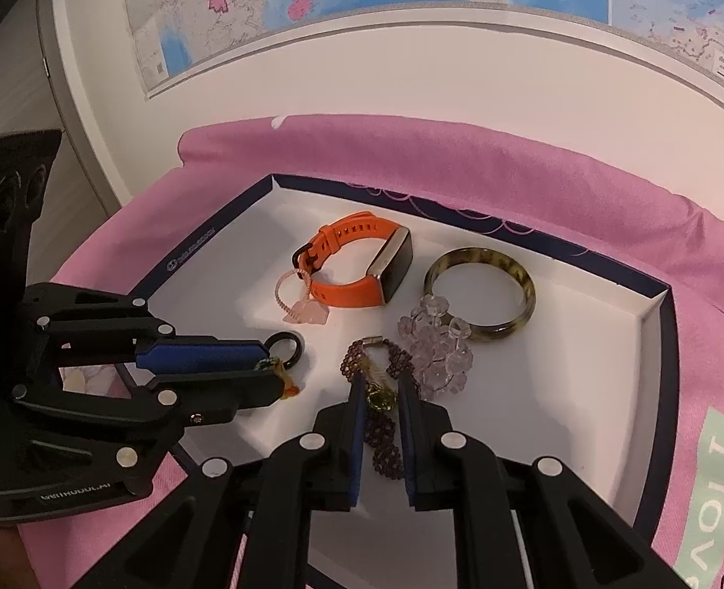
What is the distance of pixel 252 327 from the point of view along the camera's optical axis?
0.529 ft

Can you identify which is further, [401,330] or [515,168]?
[515,168]

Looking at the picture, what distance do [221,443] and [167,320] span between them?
3.36 inches

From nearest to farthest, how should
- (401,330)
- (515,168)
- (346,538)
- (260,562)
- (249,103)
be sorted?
(260,562), (346,538), (401,330), (515,168), (249,103)

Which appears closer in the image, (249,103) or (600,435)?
(600,435)

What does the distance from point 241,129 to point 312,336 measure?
1.085ft

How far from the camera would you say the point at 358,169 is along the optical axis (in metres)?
0.282

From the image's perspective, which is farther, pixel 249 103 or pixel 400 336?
pixel 249 103

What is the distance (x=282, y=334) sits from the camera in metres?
0.152

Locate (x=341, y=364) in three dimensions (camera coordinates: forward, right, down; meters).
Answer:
(0.139, -0.009, 0.031)

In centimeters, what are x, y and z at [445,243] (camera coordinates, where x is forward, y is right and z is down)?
(17.2, 4.7, -2.9)

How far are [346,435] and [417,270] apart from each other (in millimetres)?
106

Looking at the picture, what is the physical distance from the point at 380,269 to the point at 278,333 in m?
0.059

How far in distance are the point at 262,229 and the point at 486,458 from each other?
0.642 feet

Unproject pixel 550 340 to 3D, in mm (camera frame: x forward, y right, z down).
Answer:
(128, 89, 21)

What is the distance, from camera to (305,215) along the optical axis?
0.214 metres

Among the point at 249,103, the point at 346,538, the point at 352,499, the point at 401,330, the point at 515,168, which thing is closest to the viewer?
the point at 352,499

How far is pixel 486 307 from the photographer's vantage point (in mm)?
147

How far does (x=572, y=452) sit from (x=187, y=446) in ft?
0.574

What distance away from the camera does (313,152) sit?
11.84 inches

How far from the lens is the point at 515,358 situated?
127 mm

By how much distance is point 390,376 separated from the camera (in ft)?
0.427

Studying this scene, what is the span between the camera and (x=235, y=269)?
18.9 centimetres
